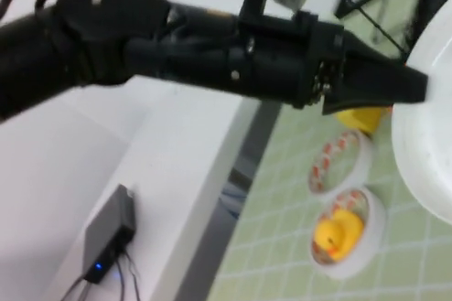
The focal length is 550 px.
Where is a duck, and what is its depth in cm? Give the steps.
Pixel: (339, 233)
Endpoints: (323, 249), (355, 214)
Span in pixels = sqrt((355 - 323)**2 + (249 - 214)**2) = 47 px
Physical span ~ 4.4 cm
Depth = focal length * physical span / span in pixels = 550 * 4.4 / 47 = 51.5 cm
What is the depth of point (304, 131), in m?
0.70
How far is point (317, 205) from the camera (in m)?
0.59
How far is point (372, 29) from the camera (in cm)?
69.9
